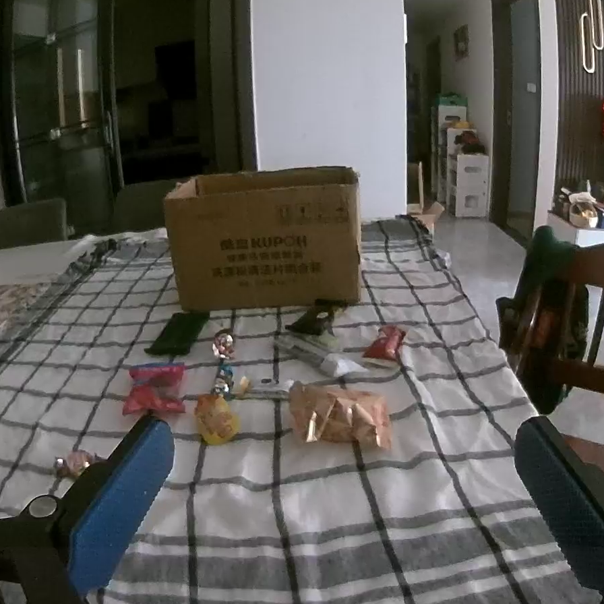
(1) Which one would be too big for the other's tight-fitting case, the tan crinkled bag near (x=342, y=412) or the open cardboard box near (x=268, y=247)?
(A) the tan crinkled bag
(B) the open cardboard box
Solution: (B)
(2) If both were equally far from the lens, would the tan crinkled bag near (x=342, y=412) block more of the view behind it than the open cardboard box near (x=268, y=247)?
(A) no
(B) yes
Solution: (A)
